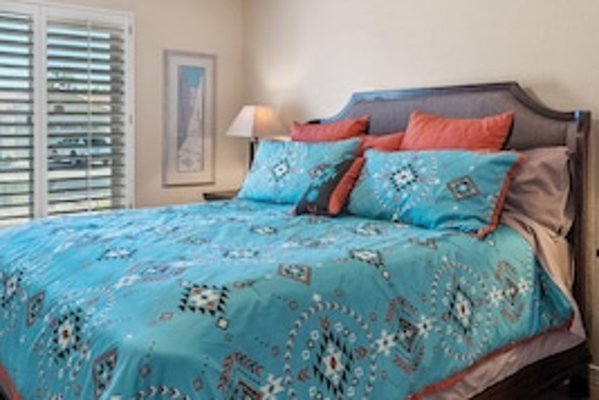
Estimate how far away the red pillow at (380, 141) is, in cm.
352.1
